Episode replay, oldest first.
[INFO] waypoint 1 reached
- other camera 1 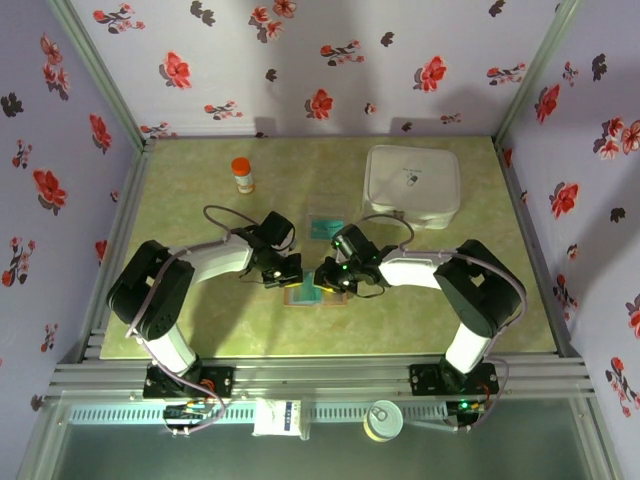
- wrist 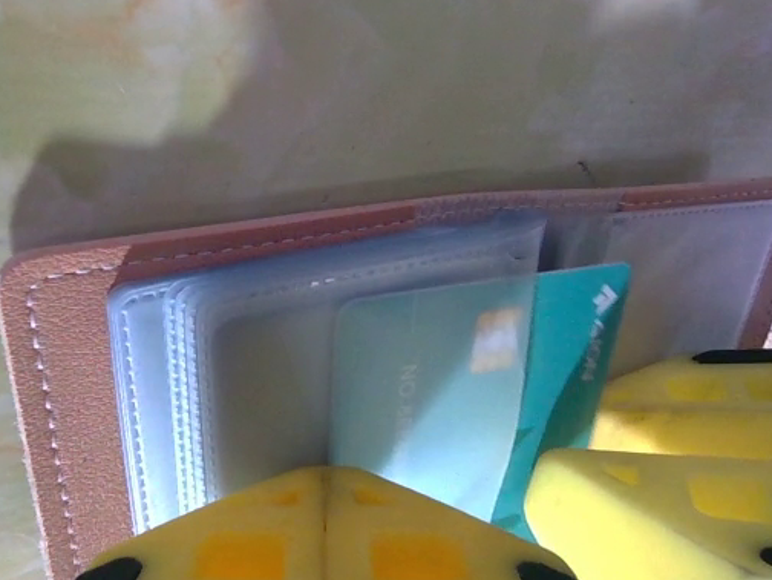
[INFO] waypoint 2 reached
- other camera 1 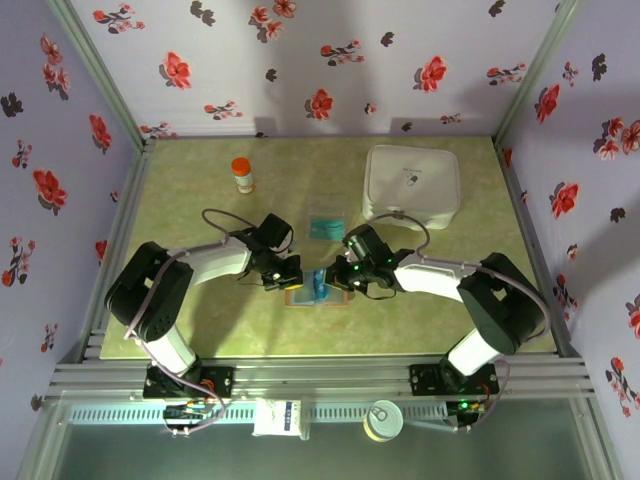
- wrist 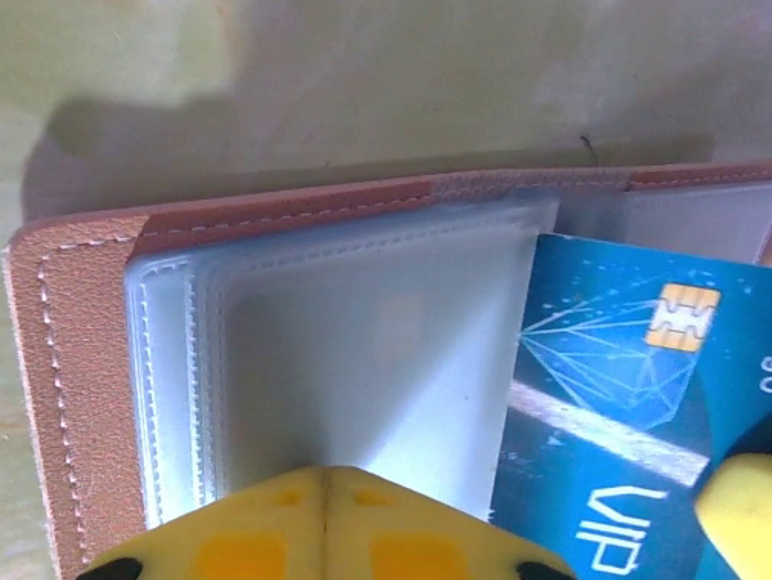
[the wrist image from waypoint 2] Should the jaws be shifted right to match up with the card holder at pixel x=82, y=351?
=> no
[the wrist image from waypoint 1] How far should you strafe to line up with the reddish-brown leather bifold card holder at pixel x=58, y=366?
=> left by 3.3 centimetres
